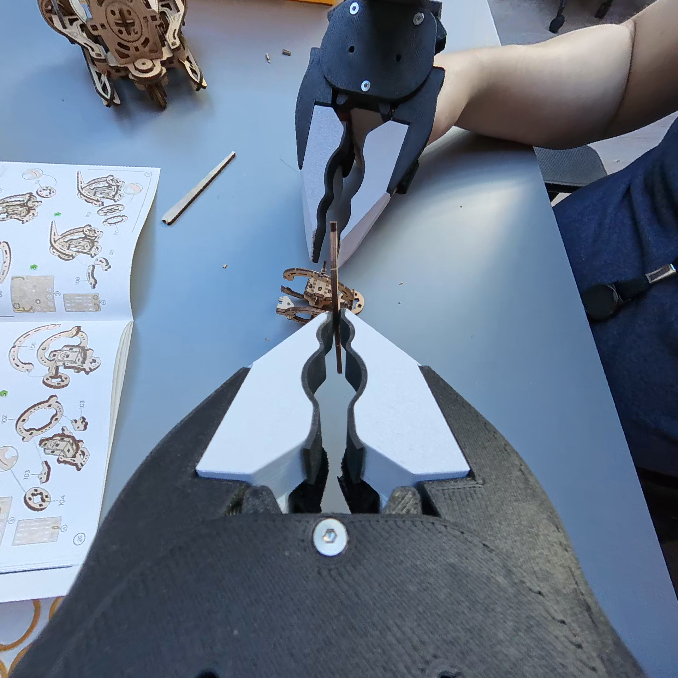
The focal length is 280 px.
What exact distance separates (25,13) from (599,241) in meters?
0.628

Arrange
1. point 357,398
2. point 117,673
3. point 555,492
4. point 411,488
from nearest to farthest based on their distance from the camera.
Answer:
point 117,673
point 411,488
point 357,398
point 555,492

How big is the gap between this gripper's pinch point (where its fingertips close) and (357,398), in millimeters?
76

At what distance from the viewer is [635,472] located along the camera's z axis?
216 mm

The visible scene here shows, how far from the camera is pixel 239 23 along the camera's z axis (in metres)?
0.331

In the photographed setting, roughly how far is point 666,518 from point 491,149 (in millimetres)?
445

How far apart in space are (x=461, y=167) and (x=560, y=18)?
2.488m

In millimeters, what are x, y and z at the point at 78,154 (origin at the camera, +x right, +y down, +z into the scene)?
(-234, -166, 256)

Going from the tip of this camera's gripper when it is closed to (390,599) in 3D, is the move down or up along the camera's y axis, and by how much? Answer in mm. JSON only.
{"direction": "down", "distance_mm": 54}

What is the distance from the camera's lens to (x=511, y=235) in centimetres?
27.4

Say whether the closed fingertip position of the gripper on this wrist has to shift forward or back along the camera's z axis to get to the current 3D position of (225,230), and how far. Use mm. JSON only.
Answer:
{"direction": "forward", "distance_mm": 94}

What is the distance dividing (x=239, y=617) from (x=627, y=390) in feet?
1.074

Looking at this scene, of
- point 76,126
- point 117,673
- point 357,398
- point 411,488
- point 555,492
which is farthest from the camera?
point 76,126

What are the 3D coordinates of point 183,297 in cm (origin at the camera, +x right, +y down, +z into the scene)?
(-12.3, -3.3, 22.5)

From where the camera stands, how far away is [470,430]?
0.074 meters

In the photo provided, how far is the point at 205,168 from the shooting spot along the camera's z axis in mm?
264

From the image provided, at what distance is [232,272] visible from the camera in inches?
9.28

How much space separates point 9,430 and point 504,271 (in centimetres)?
39.0

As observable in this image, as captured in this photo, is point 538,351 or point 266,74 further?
point 266,74

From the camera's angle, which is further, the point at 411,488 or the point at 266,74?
the point at 266,74

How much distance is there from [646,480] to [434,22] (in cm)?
48.5

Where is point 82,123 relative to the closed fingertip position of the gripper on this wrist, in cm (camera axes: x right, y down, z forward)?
(-24.0, -18.8, 11.4)

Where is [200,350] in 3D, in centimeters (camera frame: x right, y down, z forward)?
(-10.4, 0.9, 21.4)

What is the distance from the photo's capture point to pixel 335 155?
0.199 m

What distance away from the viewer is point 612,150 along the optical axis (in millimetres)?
1421

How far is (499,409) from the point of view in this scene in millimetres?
221

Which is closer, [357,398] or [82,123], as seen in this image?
[357,398]
